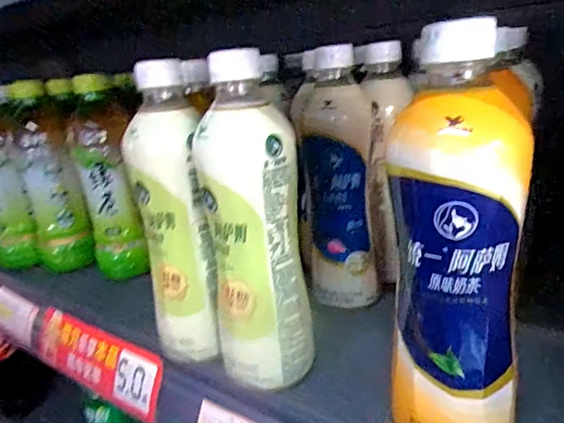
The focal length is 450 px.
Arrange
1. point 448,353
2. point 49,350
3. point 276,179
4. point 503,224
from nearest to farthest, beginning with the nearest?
point 503,224, point 448,353, point 276,179, point 49,350

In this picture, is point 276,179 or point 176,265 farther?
point 176,265

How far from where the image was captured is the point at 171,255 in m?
0.32

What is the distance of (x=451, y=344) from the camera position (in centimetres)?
21.5

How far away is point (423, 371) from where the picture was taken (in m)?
0.23

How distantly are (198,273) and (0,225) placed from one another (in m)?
0.36

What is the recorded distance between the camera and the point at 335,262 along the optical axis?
37.8cm

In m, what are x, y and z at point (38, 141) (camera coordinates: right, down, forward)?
(-0.268, -0.077, 0.493)

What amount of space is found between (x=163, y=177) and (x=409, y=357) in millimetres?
182

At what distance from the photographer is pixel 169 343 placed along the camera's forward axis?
0.34 meters

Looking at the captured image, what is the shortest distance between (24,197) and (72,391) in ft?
1.73

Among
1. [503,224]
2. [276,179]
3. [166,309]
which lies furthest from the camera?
[166,309]

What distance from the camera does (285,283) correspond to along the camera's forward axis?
0.938ft

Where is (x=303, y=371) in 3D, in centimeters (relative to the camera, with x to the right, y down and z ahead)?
(1.5, 11.0, 30.6)

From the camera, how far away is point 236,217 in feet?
0.88

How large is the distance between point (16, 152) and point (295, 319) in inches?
15.59

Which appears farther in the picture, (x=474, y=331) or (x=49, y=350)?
(x=49, y=350)

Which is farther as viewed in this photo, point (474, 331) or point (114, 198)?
point (114, 198)

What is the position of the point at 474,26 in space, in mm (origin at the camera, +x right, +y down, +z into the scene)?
(81, -78, 188)

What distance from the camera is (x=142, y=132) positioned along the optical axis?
0.28 m

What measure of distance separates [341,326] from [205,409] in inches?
5.23

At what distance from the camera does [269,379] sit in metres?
0.30

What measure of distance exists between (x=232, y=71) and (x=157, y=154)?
0.07 m
